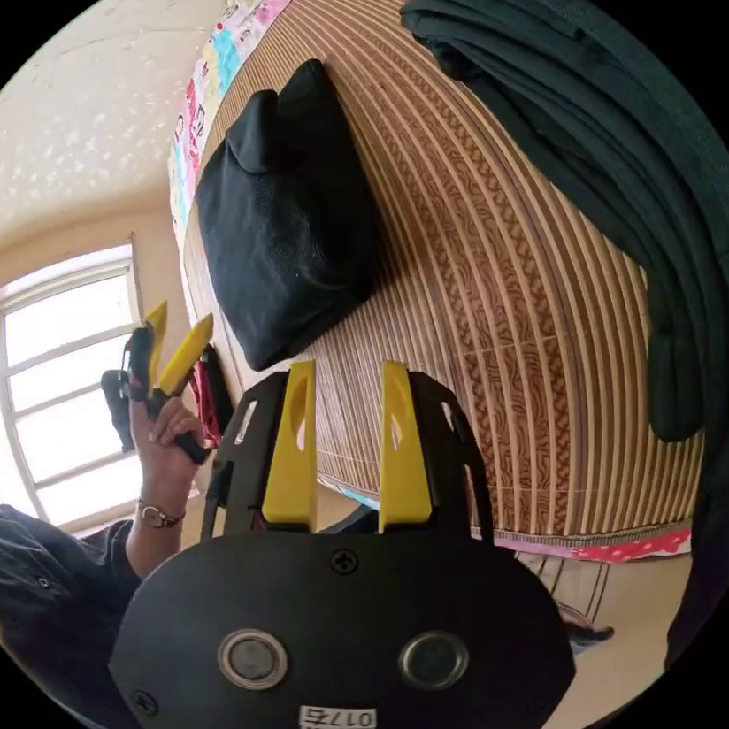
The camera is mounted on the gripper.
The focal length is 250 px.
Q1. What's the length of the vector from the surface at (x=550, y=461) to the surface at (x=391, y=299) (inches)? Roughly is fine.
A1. about 7 inches

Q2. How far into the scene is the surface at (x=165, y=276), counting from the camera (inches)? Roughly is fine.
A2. about 53 inches

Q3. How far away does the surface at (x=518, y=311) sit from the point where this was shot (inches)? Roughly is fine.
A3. about 6 inches

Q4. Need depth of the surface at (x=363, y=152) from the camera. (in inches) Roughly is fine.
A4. about 7 inches

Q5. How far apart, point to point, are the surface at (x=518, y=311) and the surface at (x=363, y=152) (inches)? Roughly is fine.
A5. about 8 inches

